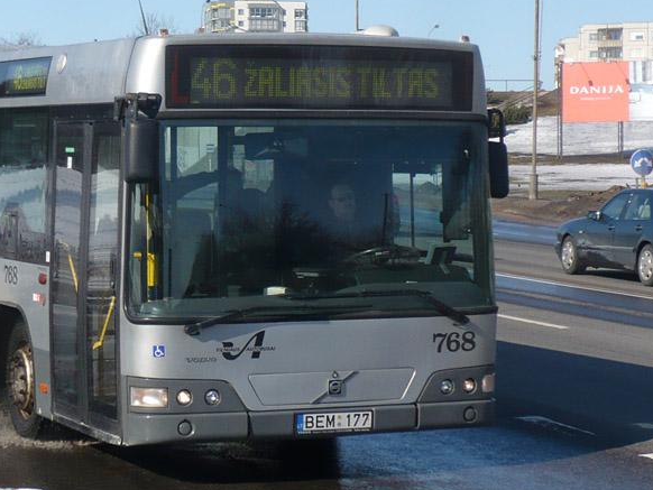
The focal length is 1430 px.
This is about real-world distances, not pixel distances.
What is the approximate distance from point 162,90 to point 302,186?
0.98 m

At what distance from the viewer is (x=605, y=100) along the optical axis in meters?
70.9

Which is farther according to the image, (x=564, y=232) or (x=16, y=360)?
(x=564, y=232)

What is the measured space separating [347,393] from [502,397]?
151 inches

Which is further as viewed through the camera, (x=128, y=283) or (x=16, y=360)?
(x=16, y=360)

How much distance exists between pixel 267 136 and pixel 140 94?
2.54ft

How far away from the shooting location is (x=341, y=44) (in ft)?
28.0

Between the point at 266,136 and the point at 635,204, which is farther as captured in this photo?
the point at 635,204

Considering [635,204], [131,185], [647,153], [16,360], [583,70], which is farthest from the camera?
[583,70]

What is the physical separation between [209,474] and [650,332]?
874 centimetres

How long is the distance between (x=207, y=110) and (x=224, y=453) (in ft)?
8.87

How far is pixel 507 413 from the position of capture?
1121cm

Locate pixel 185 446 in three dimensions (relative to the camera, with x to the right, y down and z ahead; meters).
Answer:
(-0.98, 1.40, 9.92)

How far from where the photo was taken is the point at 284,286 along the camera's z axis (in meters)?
8.17

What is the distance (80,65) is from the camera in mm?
9040

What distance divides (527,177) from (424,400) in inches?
2249

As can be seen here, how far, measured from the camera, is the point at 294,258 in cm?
820

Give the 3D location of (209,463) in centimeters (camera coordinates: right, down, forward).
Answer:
(-77, 144, 940)

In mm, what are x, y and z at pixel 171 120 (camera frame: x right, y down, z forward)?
(-884, -709, 8098)

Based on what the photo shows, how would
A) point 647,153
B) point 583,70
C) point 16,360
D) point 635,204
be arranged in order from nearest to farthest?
1. point 16,360
2. point 635,204
3. point 647,153
4. point 583,70

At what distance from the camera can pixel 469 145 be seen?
8.76 m

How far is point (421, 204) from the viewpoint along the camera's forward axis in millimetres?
8453

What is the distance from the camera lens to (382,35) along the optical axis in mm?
8980
